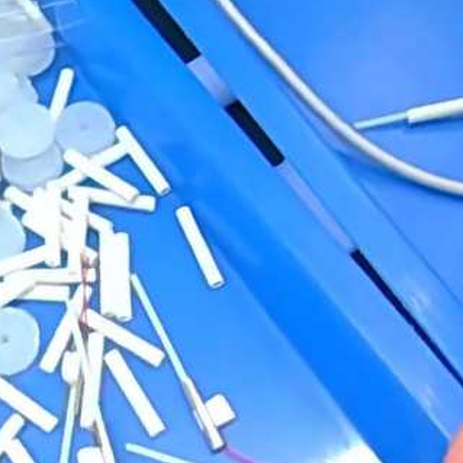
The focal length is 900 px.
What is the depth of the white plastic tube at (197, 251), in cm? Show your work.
Endpoints: (180, 207), (219, 287)
Actual span ≈ 3.0 cm
Span in the image = √((219 - 180)² + (287 - 207)²) = 89 px
Depth = focal length × actual span / span in the image = 900 × 3.0 / 89 = 30.3 cm
